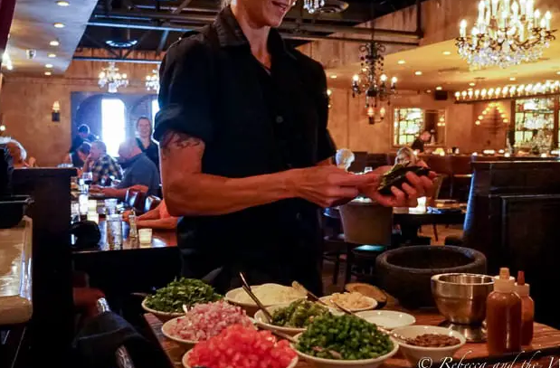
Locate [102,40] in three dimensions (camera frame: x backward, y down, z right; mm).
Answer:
(-15822, -3706, -4568)

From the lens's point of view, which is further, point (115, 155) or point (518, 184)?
point (115, 155)

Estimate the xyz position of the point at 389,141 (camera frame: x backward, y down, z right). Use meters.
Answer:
(-20.33, -1.41, 3.62)

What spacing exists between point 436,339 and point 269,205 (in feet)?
1.85

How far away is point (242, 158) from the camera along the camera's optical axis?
156cm

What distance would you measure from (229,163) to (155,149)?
551cm

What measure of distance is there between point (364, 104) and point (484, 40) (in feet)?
39.6

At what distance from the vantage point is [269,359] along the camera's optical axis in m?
1.04

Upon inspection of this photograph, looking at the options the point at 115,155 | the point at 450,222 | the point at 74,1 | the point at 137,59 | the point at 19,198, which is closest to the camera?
the point at 19,198

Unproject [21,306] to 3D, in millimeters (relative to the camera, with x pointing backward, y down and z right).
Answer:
(-1327, 261, -553)

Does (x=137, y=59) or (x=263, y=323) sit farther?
(x=137, y=59)

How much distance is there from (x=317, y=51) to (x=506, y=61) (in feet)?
24.8

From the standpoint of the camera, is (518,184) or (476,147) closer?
(518,184)

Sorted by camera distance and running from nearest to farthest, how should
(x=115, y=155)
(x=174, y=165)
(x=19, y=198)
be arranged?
(x=174, y=165) → (x=19, y=198) → (x=115, y=155)

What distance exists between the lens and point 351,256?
567cm

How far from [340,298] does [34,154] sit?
1747 cm

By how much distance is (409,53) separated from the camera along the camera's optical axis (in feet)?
40.7

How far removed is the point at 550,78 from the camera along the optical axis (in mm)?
15860

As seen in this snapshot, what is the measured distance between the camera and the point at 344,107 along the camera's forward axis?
19697mm

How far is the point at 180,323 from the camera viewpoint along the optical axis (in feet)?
4.09

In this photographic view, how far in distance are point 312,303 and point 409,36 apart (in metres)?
10.8

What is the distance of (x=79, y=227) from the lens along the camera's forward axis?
4.09 meters

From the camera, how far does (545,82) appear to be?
16601 mm
